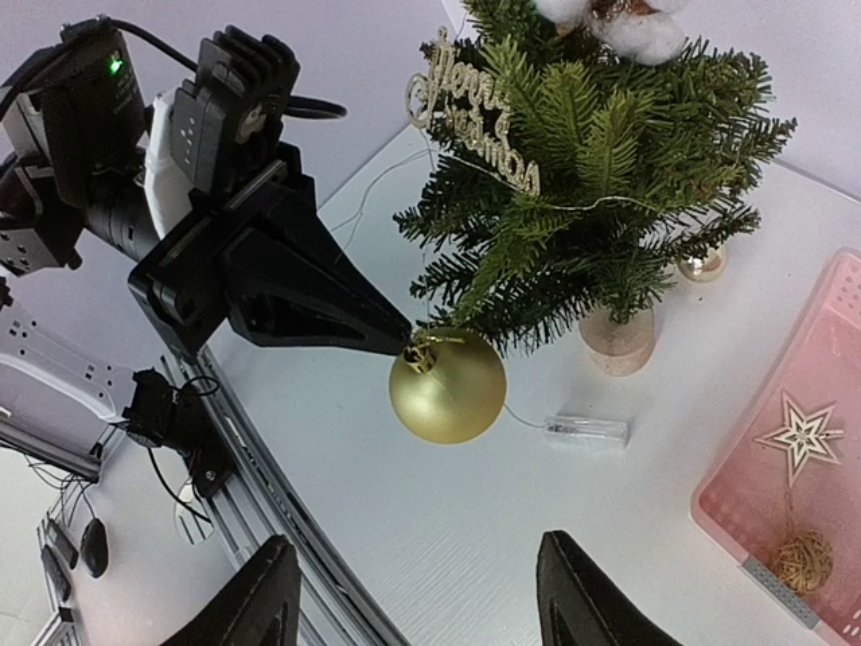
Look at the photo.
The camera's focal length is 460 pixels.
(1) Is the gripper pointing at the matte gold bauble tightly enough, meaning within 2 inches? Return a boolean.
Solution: True
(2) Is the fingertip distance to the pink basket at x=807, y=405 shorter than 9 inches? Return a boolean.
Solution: False
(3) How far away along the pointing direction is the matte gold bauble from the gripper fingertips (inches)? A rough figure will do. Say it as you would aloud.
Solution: Four inches.
